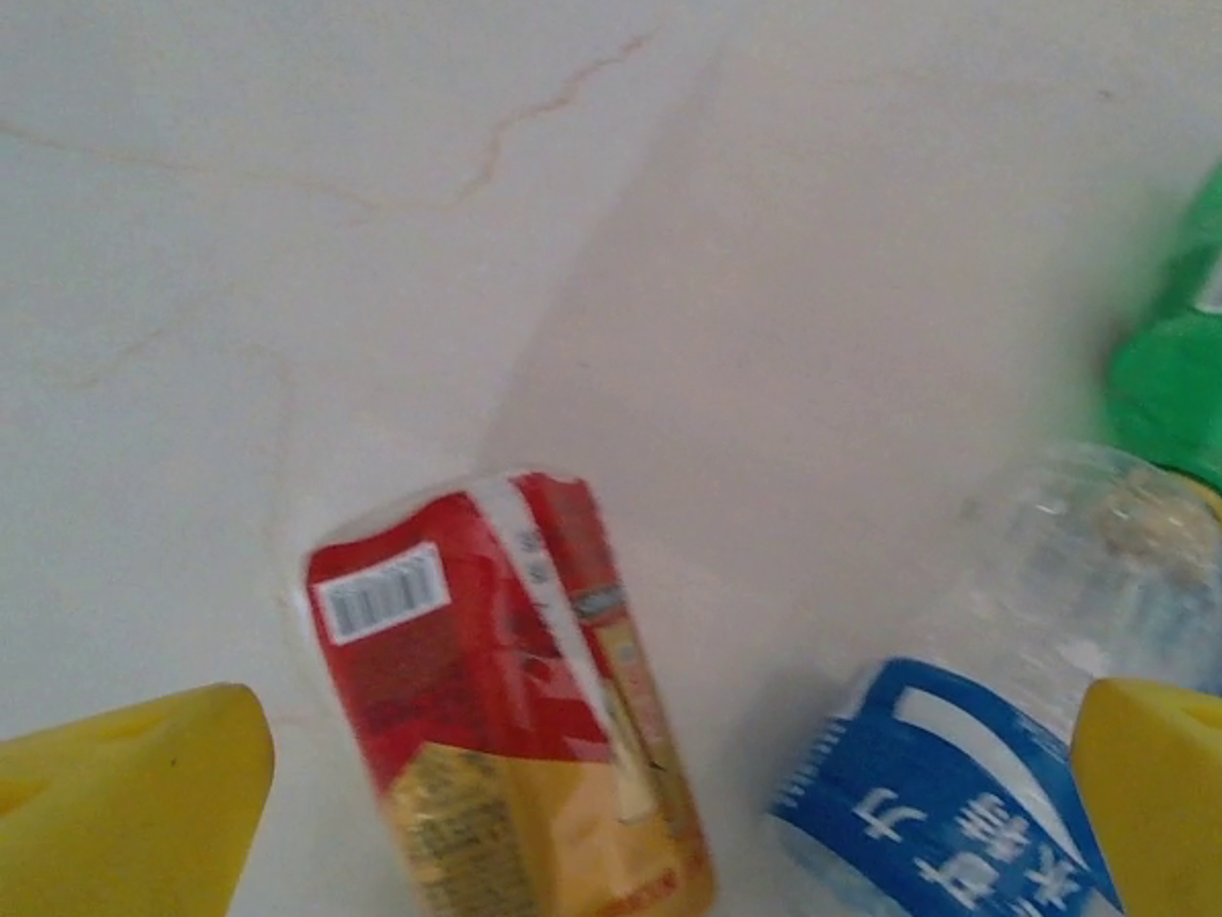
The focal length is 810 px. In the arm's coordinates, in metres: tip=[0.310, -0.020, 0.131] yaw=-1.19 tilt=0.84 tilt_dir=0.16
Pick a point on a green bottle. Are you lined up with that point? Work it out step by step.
Green bottle: at (1208, 389)
Spot straight below the gripper: (596, 727)
Gap right in the picture: about 0.170 m
Gap up in the picture: about 0.086 m
Picture right, in the arm's axes = (cos(yaw), sin(yaw)) = (cos(-1.19), sin(-1.19)) = (0.372, -0.928)
Picture up, in the arm's axes = (-sin(yaw), cos(yaw)) = (0.928, 0.372)
Move = gap right * picture right + gap up * picture up = 0.170 * (0.372, -0.928) + 0.086 * (0.928, 0.372) = (0.143, -0.126) m
Target = tip + move = (0.310, -0.020) + (0.143, -0.126) = (0.453, -0.146) m
Length of the move = sqrt(0.143^2 + (-0.126)^2) = 0.191 m
Lined up (within 0.02 m)? 0.191 >= 0.02, so no
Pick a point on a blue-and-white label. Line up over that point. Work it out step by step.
Blue-and-white label: at (938, 789)
Spot straight below the gripper: (596, 727)
Gap right in the picture: about 0.066 m
Gap up in the picture: about -0.012 m
Picture right, in the arm's axes = (cos(yaw), sin(yaw)) = (cos(-1.19), sin(-1.19)) = (0.372, -0.928)
Picture up, in the arm's axes = (-sin(yaw), cos(yaw)) = (0.928, 0.372)
Move = gap right * picture right + gap up * picture up = 0.066 * (0.372, -0.928) + (-0.012) * (0.928, 0.372) = (0.013, -0.066) m
Target = tip + move = (0.310, -0.020) + (0.013, -0.066) = (0.323, -0.086) m
Length of the move = sqrt(0.013^2 + (-0.066)^2) = 0.067 m
Lined up to begin with (within 0.02 m)? 0.067 >= 0.02, so no
